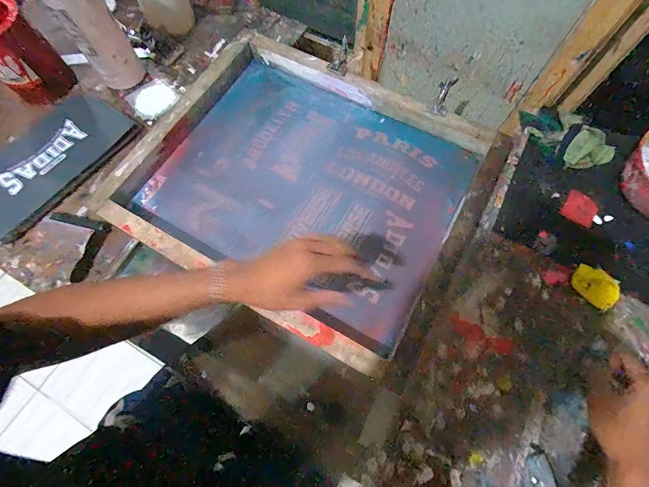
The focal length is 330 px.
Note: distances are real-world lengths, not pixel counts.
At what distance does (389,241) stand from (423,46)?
0.412m

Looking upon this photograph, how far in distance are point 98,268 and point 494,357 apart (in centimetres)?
62.4

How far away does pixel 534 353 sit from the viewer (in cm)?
46.2

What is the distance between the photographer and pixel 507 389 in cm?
45.2

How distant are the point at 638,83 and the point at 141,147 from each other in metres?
0.838

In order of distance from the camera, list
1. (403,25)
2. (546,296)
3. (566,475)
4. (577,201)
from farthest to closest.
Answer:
(403,25) > (577,201) > (546,296) > (566,475)

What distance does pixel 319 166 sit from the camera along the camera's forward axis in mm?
604

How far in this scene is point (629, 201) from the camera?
52.7 cm

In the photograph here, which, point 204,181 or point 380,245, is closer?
point 380,245

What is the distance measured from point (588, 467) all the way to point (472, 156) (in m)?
0.458

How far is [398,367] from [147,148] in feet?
1.775

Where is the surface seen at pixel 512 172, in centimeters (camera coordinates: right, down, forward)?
(32.5, -12.3, 56.8)

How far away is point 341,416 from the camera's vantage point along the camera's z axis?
432mm

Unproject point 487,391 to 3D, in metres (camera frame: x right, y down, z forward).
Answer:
(0.226, 0.204, 0.454)

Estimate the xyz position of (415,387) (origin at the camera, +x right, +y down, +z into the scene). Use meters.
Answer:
(0.124, 0.196, 0.450)

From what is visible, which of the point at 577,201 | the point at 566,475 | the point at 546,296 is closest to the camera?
the point at 566,475

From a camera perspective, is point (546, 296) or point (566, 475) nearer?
point (566, 475)

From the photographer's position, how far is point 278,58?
2.165 ft

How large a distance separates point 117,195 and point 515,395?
67.8cm

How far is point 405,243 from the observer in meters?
0.534

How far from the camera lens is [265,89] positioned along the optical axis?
0.633m

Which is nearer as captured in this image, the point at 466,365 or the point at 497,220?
the point at 466,365

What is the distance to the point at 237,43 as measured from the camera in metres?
0.649
